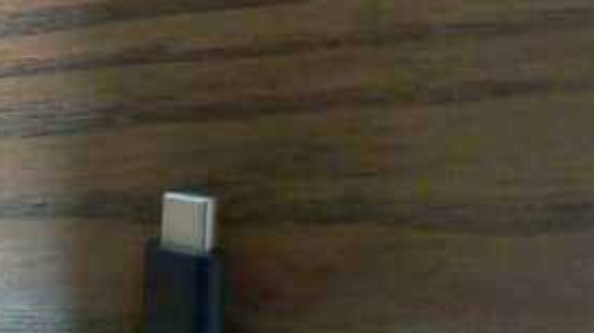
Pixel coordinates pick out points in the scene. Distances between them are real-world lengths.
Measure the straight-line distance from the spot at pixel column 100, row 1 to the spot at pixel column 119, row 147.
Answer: Just about 2.0 centimeters.
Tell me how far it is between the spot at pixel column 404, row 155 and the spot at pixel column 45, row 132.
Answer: approx 4.9 centimeters
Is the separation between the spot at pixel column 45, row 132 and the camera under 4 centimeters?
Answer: nope
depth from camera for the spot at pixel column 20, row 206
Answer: 9.4 centimeters or so.
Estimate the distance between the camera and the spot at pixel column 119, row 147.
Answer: Looks like 9.3 centimeters.
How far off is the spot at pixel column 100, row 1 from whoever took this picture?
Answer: Roughly 9.1 centimeters.
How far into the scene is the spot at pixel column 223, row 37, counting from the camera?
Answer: Looks like 9.2 centimeters.
